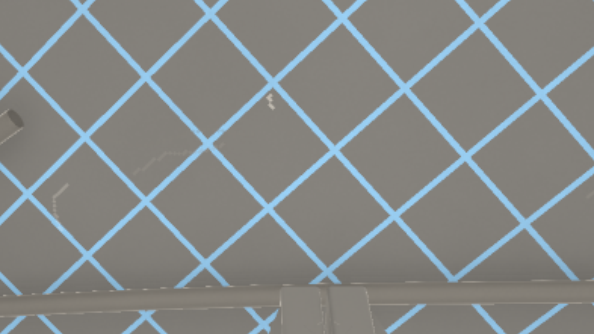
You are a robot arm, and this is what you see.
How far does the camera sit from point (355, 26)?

6.1 inches

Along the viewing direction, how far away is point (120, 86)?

6.3 inches

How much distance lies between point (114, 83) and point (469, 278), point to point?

3.5 inches

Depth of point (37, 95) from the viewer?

6.3 inches

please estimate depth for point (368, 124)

6.2 inches

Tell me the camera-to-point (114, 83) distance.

6.3 inches

